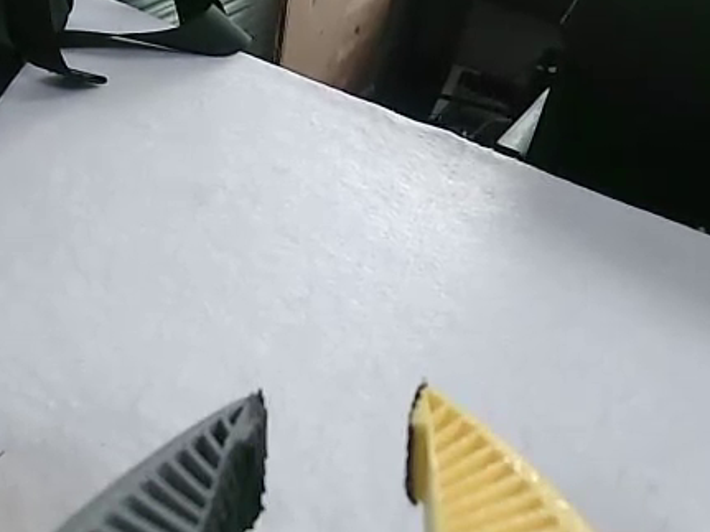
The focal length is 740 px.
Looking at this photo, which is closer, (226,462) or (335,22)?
(226,462)

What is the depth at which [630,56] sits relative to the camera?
524 mm

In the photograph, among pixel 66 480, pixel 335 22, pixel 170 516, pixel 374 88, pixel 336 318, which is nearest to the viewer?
pixel 170 516

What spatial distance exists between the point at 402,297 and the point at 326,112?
0.571ft

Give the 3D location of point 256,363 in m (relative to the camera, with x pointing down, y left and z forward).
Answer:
(0.041, 0.042, 0.314)

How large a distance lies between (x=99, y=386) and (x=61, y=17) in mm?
279

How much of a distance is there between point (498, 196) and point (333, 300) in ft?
0.488

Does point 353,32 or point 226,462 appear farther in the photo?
point 353,32

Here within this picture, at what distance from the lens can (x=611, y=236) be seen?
443mm

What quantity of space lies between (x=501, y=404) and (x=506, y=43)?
135.6 cm

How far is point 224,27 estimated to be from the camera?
509 millimetres

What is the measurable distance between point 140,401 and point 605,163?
431 mm

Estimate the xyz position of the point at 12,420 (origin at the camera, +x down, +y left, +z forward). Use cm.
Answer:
(5.7, 12.5, 26.9)

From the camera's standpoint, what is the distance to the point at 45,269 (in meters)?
0.329

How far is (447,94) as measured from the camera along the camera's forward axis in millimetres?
1648

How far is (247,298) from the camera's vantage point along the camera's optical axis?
13.44 inches

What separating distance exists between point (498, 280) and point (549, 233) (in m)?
0.063

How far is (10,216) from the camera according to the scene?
0.350 metres

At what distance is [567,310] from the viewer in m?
0.383

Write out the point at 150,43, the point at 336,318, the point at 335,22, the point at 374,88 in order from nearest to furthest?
the point at 336,318 → the point at 150,43 → the point at 335,22 → the point at 374,88

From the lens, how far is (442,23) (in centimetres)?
154.4

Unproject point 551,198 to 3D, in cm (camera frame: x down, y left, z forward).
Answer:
(-4.1, -12.0, 46.1)

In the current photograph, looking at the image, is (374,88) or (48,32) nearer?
(48,32)
